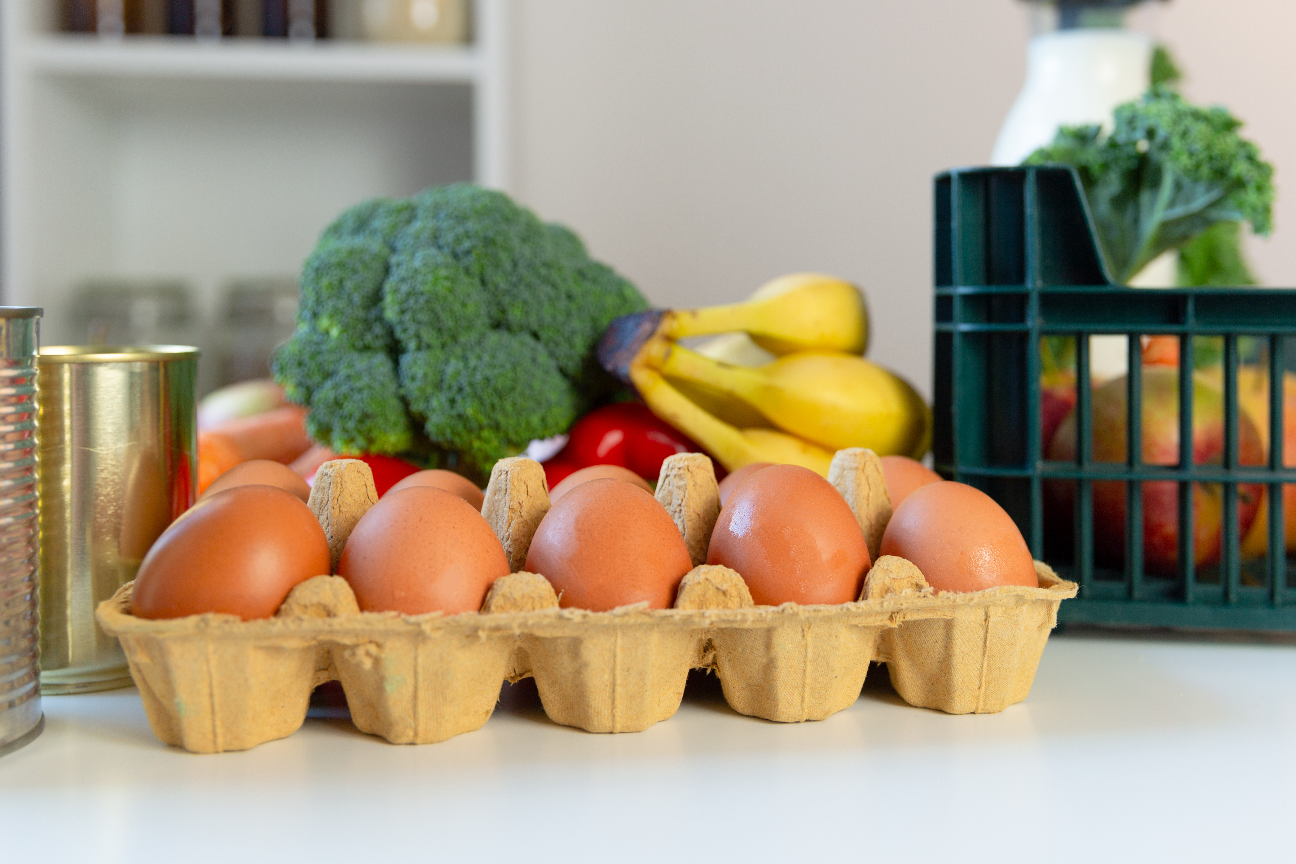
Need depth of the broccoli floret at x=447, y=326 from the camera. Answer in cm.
Approximately 53.2 cm.

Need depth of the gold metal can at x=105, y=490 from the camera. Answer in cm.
Approximately 42.8 cm.

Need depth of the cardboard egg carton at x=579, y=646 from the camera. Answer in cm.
Approximately 39.8 cm.

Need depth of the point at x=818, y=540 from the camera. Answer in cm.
Approximately 40.8 cm.

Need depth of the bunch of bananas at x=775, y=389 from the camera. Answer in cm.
Approximately 53.9 cm.

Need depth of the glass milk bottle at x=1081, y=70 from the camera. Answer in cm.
Approximately 65.3 cm.

